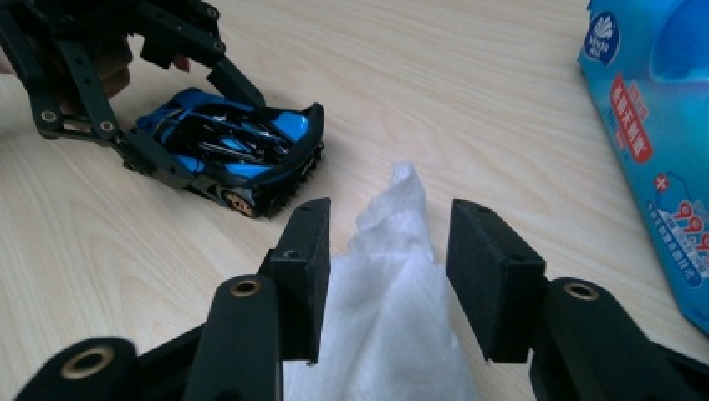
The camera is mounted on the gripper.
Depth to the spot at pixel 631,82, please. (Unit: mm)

180 mm

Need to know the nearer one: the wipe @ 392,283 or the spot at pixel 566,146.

the wipe @ 392,283

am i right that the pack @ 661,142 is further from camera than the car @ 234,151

no

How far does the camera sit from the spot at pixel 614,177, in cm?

18.8 cm

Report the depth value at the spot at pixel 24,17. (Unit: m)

0.171 m

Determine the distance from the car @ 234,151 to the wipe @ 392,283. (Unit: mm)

124 mm

